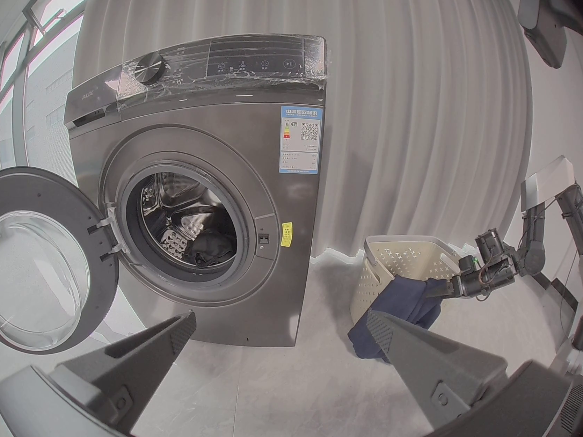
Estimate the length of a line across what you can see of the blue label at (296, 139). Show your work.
Actual size: about 6.5 cm
Endpoints: (280, 139), (320, 140)
Apparent size = sqrt((320 - 280)^2 + (140 - 139)^2) = 40 px
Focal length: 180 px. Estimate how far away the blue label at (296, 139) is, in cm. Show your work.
Depth = focal length * actual size / apparent size = 180 * 6.5 / 40 = 29.2 cm
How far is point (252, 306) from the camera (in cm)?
45.3
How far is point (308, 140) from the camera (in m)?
0.28
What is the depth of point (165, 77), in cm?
21.9
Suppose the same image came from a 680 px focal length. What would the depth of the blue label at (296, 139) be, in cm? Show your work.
Depth = focal length * actual size / apparent size = 680 * 6.5 / 40 = 110.5 cm
